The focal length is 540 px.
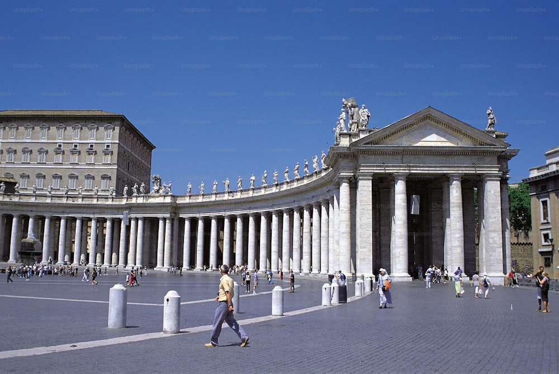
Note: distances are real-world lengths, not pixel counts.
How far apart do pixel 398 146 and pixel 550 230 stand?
29.7m

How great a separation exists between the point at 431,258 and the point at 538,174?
2321cm

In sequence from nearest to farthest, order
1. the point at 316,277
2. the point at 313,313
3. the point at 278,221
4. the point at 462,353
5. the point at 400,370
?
the point at 400,370 → the point at 462,353 → the point at 313,313 → the point at 316,277 → the point at 278,221

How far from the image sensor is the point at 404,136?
51281mm

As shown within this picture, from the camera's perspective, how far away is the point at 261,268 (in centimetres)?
7950

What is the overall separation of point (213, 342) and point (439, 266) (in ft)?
148

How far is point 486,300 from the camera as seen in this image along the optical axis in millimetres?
31547

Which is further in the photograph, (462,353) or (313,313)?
(313,313)

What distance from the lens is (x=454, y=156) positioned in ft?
168

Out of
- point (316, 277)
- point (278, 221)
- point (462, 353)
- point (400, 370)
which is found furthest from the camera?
point (278, 221)

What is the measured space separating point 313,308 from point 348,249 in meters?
27.2

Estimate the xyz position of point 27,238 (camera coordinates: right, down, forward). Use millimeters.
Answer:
(-37582, 7717, 79875)

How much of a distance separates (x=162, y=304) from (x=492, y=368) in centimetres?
1910

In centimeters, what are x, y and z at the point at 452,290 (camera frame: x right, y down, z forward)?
(1298, 778, 4016)

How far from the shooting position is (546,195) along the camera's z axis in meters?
68.0

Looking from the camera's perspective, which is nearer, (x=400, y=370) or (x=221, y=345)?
(x=400, y=370)

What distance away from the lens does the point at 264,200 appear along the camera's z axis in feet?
260

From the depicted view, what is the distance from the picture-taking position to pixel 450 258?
51781 millimetres

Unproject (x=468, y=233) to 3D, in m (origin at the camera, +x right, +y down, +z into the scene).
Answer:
(20.33, 4.97, 57.69)

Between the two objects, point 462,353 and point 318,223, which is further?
point 318,223

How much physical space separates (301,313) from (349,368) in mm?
11856

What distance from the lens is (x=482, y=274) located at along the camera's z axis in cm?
4978

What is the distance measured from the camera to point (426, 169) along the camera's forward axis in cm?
5094
